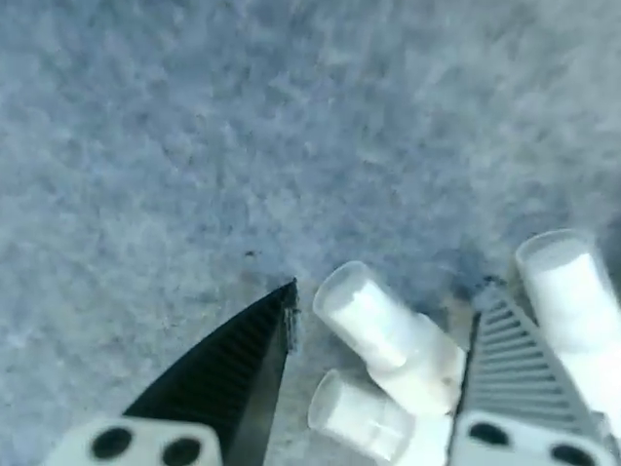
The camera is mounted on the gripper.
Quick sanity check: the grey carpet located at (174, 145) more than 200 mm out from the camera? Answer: No
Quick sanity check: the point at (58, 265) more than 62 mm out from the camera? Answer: Yes
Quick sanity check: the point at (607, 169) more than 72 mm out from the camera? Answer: Yes
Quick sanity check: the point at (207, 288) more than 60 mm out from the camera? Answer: Yes
